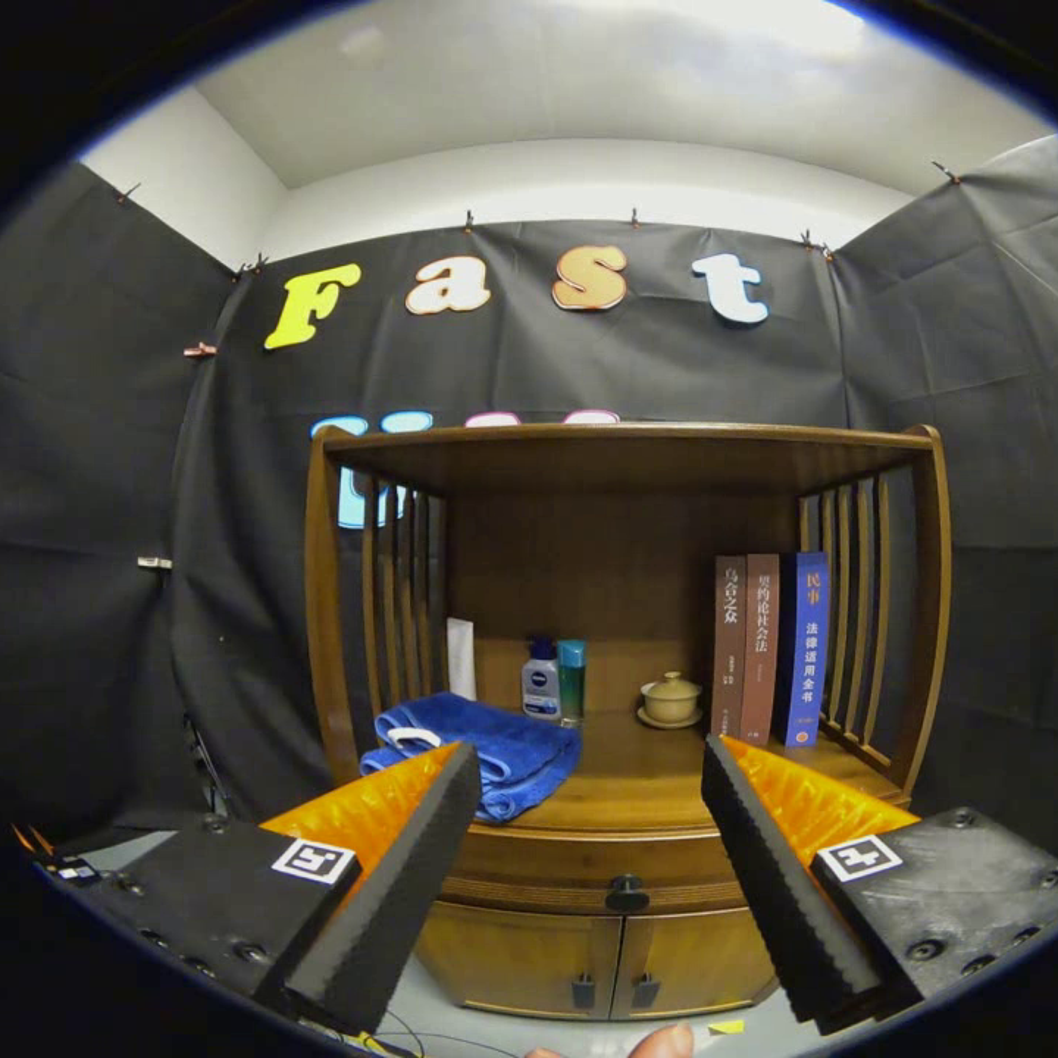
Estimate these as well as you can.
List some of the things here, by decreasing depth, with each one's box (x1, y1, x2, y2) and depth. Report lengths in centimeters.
orange letter s: [553, 245, 629, 310]; 110.7 cm
yellow letter f: [264, 263, 361, 350]; 107.3 cm
clear bottle: [522, 636, 561, 723]; 66.2 cm
white tube: [447, 617, 478, 701]; 63.6 cm
green bottle: [557, 639, 586, 727]; 62.0 cm
beige lidded teacup: [642, 672, 701, 724]; 60.2 cm
brown book: [708, 555, 748, 738]; 54.0 cm
brown book: [739, 554, 780, 746]; 53.8 cm
blue book: [774, 553, 830, 748]; 51.7 cm
blue towel: [375, 692, 576, 783]; 43.3 cm
wooden cabinet: [304, 423, 949, 1020]; 32.4 cm

